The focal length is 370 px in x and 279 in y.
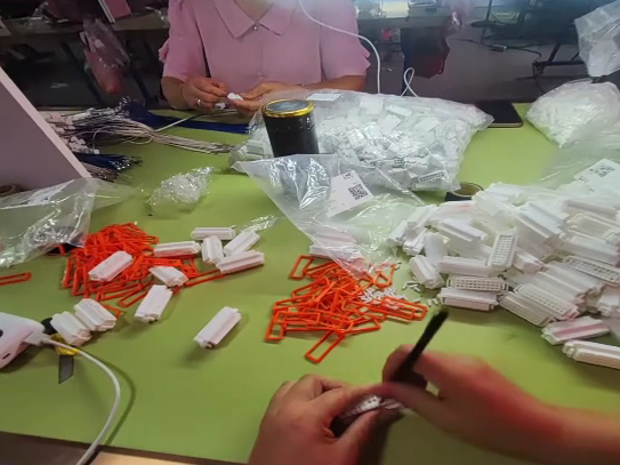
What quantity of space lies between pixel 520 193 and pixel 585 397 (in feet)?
1.018

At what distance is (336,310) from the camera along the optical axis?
1.240ft

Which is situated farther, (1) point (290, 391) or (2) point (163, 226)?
(2) point (163, 226)

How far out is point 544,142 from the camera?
70.7 cm

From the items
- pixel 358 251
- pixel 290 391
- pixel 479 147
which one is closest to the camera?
pixel 290 391

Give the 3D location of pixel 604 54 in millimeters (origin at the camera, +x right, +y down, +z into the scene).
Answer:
(491, -389, 644)

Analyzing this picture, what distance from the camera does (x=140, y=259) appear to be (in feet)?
1.619

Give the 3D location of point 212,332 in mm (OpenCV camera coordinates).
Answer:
(-95, 130, 357)

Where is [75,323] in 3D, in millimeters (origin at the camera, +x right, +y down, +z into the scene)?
(-247, 129, 396)

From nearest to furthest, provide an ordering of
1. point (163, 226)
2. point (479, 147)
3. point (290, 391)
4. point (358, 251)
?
point (290, 391) → point (358, 251) → point (163, 226) → point (479, 147)

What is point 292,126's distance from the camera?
1.648 ft

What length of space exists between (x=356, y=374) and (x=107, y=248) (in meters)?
0.389

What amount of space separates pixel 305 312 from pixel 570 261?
278 mm

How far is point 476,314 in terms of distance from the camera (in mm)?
362

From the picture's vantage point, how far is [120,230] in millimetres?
548

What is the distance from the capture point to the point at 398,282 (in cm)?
41.3

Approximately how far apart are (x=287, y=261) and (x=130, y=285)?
0.633ft

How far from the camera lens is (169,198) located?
577 mm

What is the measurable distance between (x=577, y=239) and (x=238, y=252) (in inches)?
14.81

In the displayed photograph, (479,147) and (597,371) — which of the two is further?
(479,147)

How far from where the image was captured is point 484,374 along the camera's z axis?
0.228 m

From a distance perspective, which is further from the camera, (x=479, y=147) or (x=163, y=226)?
(x=479, y=147)

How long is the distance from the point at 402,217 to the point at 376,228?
0.149 ft
